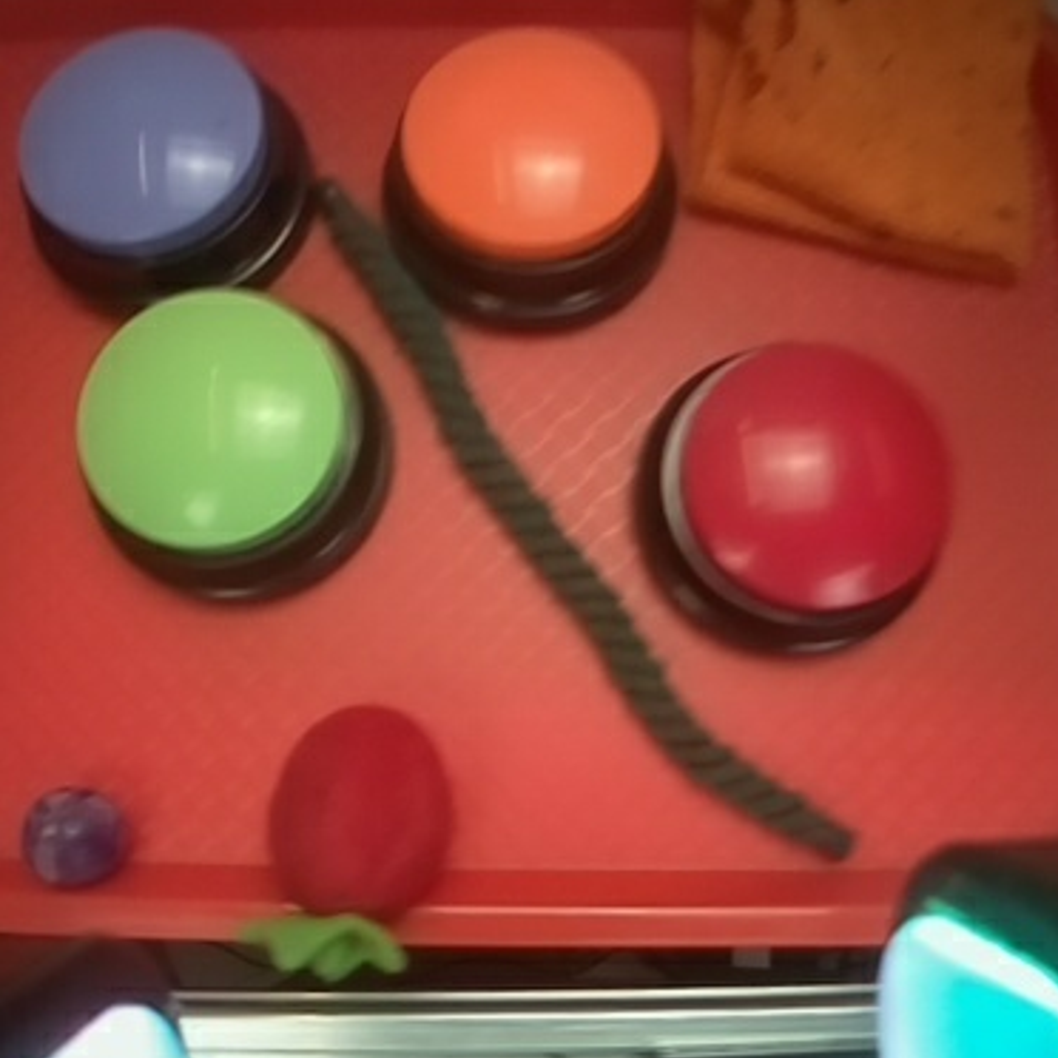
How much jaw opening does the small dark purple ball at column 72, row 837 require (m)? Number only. 0.03
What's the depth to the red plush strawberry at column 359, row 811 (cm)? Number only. 22
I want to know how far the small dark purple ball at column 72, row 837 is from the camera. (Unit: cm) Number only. 23
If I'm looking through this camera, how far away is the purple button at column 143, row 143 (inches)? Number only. 10
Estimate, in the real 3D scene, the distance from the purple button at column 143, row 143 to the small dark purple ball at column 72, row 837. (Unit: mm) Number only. 190
